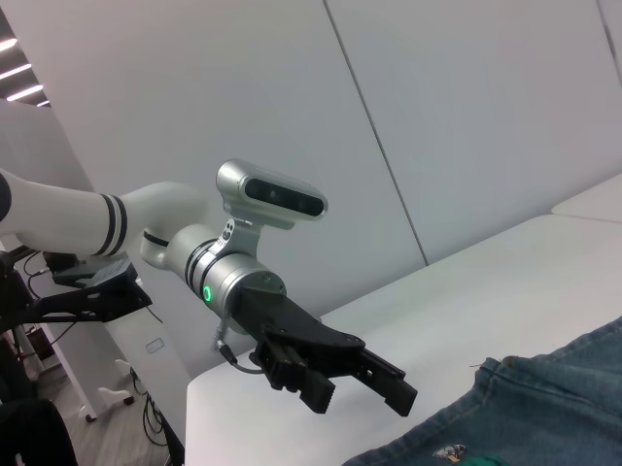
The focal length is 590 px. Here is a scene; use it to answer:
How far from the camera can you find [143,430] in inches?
85.14

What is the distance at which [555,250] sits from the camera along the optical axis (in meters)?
0.753

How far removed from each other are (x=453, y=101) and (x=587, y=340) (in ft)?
1.577

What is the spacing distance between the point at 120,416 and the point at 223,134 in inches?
76.01

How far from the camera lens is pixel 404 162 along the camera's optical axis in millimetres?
891

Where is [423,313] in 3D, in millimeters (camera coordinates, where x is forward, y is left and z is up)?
(729, -131, -97)

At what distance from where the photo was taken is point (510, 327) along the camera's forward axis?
599mm

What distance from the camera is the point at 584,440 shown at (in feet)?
1.283

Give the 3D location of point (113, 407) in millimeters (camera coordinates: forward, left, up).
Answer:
(2556, 880, -745)

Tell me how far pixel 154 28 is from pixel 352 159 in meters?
0.325

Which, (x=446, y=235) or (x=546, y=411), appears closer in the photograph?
(x=546, y=411)

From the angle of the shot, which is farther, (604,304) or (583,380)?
(604,304)

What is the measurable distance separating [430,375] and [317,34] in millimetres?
508

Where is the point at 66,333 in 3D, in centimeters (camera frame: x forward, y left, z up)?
(254.4, 107.5, -42.5)

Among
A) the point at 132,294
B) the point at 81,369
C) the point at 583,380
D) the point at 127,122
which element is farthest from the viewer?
the point at 81,369

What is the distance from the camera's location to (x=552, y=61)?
91.2cm

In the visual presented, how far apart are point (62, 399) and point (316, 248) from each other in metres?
2.597

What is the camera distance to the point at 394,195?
2.932 ft

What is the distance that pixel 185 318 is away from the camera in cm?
85.4

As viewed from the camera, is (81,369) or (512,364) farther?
(81,369)

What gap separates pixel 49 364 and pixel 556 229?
11.213 ft

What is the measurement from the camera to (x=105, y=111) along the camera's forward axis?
78.9 cm

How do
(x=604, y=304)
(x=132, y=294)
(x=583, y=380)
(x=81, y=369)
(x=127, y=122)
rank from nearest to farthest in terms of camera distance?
(x=583, y=380) < (x=604, y=304) < (x=127, y=122) < (x=132, y=294) < (x=81, y=369)
